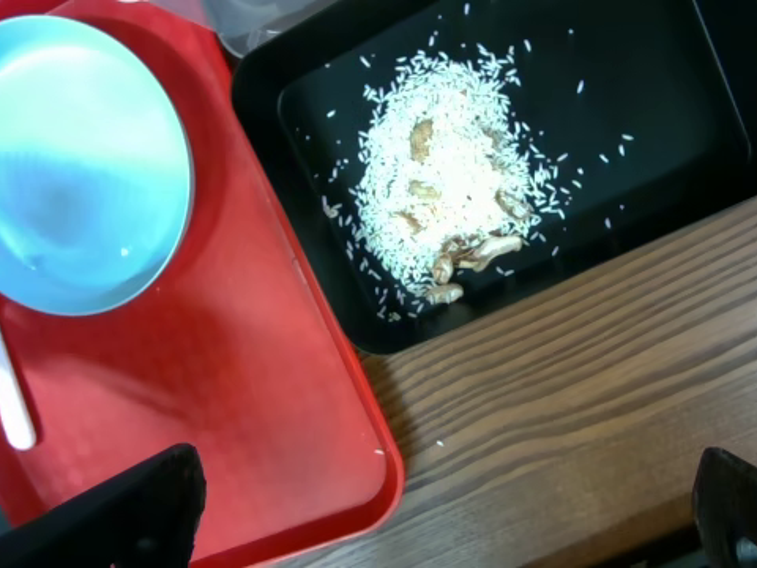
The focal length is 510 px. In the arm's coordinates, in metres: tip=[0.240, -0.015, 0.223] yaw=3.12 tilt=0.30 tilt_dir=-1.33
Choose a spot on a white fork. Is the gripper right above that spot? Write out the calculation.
White fork: at (16, 420)
Where the gripper would land: (479, 287)
Error right in the image ≈ -0.336 m
Error up in the image ≈ -0.104 m
Image right, in the arm's axes = (cos(yaw), sin(yaw)) = (cos(3.12), sin(3.12)) = (-1.000, 0.022)
Image up, in the arm's axes = (-sin(yaw), cos(yaw)) = (-0.022, -1.000)
Move = error right * image right + error up * image up = -0.336 * (-1.000, 0.022) + (-0.104) * (-0.022, -1.000) = (0.338, 0.097) m
Target = tip + move = (0.240, -0.015) + (0.338, 0.097) = (0.578, 0.082) m
Length of the move = sqrt(0.338^2 + 0.097^2) = 0.352 m
Lined up (within 0.02 m)? 0.352 >= 0.02, so no
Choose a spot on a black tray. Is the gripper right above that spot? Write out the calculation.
Black tray: at (675, 60)
Where the gripper would land: (479, 287)
Error right in the image ≈ 0.110 m
Error up in the image ≈ 0.133 m
Image right, in the arm's axes = (cos(yaw), sin(yaw)) = (cos(3.12), sin(3.12)) = (-1.000, 0.022)
Image up, in the arm's axes = (-sin(yaw), cos(yaw)) = (-0.022, -1.000)
Move = error right * image right + error up * image up = 0.110 * (-1.000, 0.022) + 0.133 * (-0.022, -1.000) = (-0.113, -0.131) m
Target = tip + move = (0.240, -0.015) + (-0.113, -0.131) = (0.127, -0.146) m
Length of the move = sqrt((-0.113)^2 + (-0.131)^2) = 0.173 m
Lined up (within 0.02 m)? 0.173 >= 0.02, so no
